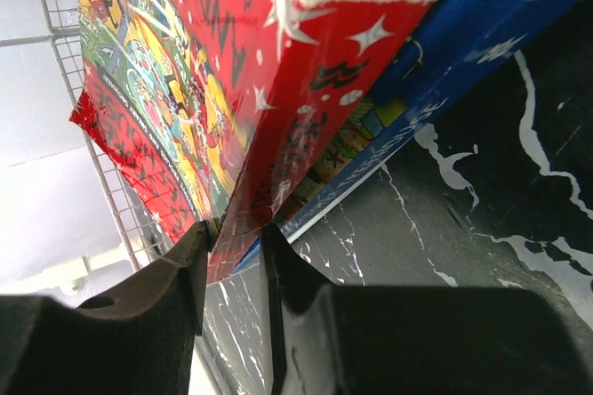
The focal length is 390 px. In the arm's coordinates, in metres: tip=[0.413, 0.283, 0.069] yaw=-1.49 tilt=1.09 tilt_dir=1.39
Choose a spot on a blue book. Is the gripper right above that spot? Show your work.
Blue book: pixel (500, 3)
Going straight down, the gripper lands at: (332, 193)
Error right in the image ≈ 0.063 m
Error up in the image ≈ 0.091 m
Image right, in the arm's axes = (cos(yaw), sin(yaw)) = (cos(-1.49), sin(-1.49)) = (0.081, -0.997)
Image up, in the arm's axes = (-sin(yaw), cos(yaw)) = (0.997, 0.081)
Move = error right · image right + error up · image up = 0.063 · (0.081, -0.997) + 0.091 · (0.997, 0.081) = (0.096, -0.055) m
New position = tip + move = (0.413, 0.283) + (0.096, -0.055) = (0.509, 0.228) m
Length of the move = √(0.096² + (-0.055)²) = 0.111 m
Lined up (within 0.02 m)? 0.111 ≥ 0.02, so no
